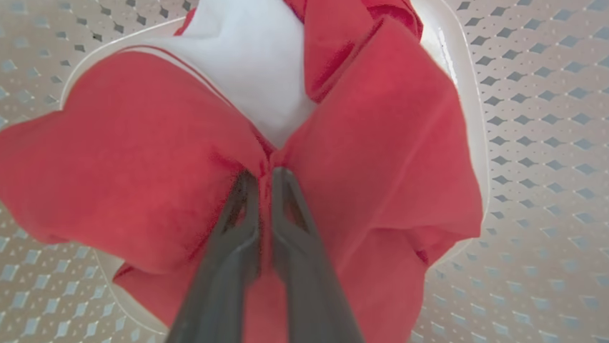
Q1. am i right that the point at column 53, row 252 is further from camera than the basket wall at column 567, row 126
A1. nope

Q2. How far is the point at column 474, row 325 from where the picture was taken? Give it in m.
A2. 0.211 m

Q3. What is the distance between the camera and the point at column 577, row 238? Give it in m.
A3. 0.207 m

Q4. Please identify which of the point at column 68, row 254 and the point at column 427, row 13 is nearest the camera.
A4. the point at column 68, row 254

Q5. how far the basket wall at column 567, row 126 from the point at column 53, row 252
Give it in m.
A5. 0.279 m

Q6. I need the actual distance from the point at column 427, row 13 to the point at column 577, row 238, not the on-screen one. Give it in m.
A6. 0.159 m

Q7. Find the depth of the point at column 429, row 6. Give it in m.
A7. 0.225 m

